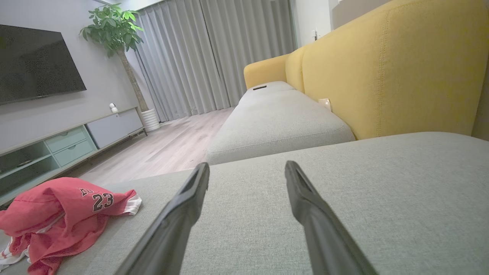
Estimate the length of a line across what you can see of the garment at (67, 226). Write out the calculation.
Actual span ≈ 12.3 cm
Endpoints: (37, 186), (85, 250)
Span in the image = √((85 − 37)² + (250 − 186)²) = 80 px
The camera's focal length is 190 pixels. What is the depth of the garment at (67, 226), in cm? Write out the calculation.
Depth = focal length × actual span / span in the image = 190 × 12.3 / 80 = 29.2 cm
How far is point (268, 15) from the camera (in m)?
3.223
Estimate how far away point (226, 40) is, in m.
3.431
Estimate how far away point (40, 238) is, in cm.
30.3
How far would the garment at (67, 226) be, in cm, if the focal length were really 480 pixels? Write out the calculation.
Depth = focal length × actual span / span in the image = 480 × 12.3 / 80 = 73.8 cm
